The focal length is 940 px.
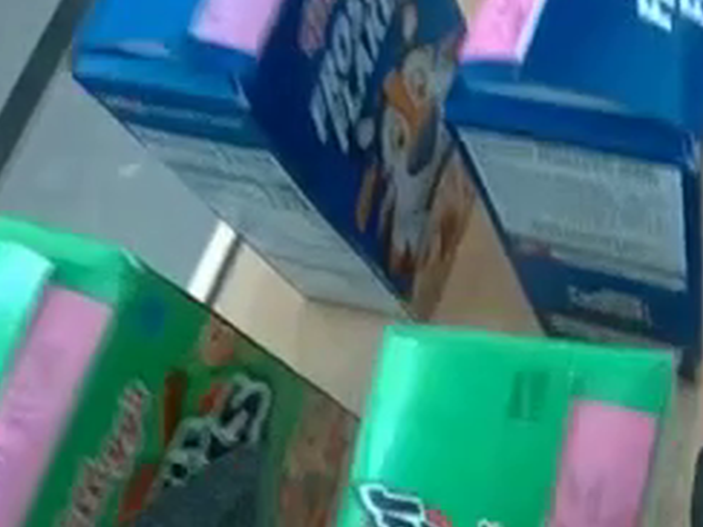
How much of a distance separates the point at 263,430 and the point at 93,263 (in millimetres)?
62

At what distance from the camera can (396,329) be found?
13.4cm

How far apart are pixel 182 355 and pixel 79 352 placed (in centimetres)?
2.4

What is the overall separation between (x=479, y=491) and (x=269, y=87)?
0.280 ft

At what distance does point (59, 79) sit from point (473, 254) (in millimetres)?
1506

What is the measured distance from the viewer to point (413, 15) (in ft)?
0.715

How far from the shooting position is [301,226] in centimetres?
21.7

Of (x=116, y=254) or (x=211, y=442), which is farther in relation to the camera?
(x=211, y=442)

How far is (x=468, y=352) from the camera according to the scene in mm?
129

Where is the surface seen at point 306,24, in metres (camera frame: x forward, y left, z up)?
(0.178, 0.008, 0.045)

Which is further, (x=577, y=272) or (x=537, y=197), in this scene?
(x=577, y=272)

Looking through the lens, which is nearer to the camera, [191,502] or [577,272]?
[191,502]

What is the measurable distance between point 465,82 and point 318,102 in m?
0.047

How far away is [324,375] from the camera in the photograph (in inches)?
10.68

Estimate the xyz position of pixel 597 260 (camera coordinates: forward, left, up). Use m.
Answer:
(0.181, -0.048, 0.001)

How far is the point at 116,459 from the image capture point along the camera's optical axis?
0.533 feet

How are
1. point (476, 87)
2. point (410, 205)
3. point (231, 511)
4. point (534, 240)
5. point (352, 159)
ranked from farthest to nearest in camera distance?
point (410, 205)
point (352, 159)
point (534, 240)
point (476, 87)
point (231, 511)

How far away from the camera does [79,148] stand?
5.132 ft

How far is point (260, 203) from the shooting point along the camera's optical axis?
0.211m

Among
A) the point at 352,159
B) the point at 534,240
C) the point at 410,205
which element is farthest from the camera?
the point at 410,205

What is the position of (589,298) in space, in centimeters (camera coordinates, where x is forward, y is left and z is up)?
(20.3, -5.2, -0.8)

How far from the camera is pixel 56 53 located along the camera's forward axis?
1.673 metres
